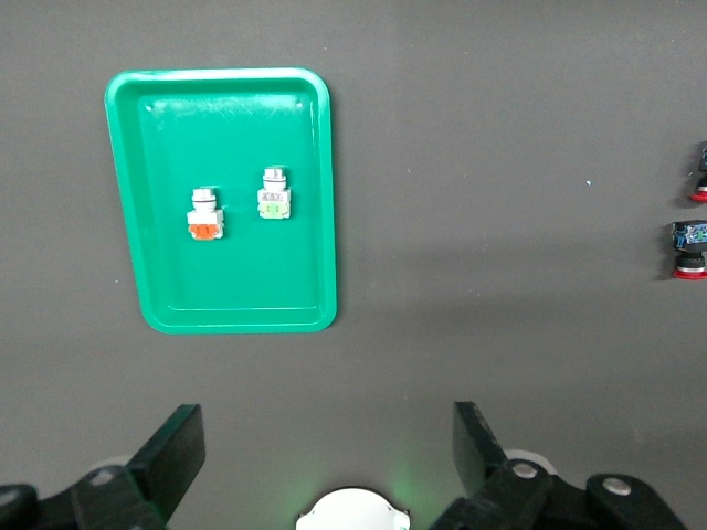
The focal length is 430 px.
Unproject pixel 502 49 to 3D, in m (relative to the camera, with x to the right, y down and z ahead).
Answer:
(0.173, -0.262, 0.505)

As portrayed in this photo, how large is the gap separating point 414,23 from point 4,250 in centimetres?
61.4

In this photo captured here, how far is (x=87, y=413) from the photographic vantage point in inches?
25.90

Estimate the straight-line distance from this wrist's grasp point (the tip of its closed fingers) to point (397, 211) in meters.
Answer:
0.427

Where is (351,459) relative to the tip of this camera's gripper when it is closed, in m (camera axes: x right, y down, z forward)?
(0.002, 0.242, 0.517)

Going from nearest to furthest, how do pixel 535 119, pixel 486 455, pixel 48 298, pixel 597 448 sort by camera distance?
pixel 486 455 < pixel 535 119 < pixel 48 298 < pixel 597 448

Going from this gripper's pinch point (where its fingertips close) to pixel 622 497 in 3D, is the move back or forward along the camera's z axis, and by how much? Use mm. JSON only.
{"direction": "back", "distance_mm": 72}

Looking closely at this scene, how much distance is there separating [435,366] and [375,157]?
1.024ft

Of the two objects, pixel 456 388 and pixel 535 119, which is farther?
pixel 456 388

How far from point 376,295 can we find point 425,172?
0.178 meters

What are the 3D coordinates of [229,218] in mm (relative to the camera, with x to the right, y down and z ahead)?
(-169, -68, 566)

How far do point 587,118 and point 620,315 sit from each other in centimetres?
27.9

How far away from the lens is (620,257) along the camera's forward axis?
22.84 inches

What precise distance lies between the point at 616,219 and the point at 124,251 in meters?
0.665

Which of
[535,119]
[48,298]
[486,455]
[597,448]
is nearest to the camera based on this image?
[486,455]

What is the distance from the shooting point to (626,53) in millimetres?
506

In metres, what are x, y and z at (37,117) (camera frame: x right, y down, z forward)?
(-0.400, -0.190, 0.530)

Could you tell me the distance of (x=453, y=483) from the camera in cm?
69.4

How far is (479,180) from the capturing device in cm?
55.1

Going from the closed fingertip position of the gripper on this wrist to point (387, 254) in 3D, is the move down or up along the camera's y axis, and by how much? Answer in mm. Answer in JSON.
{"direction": "up", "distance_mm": 83}

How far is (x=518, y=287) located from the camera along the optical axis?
59.3 centimetres

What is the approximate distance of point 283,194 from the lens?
52.8 centimetres

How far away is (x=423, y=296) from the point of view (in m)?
0.598

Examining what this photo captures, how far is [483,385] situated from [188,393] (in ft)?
1.462

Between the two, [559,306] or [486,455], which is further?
[559,306]

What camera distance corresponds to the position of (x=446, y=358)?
0.627 m

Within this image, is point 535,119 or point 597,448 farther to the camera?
point 597,448
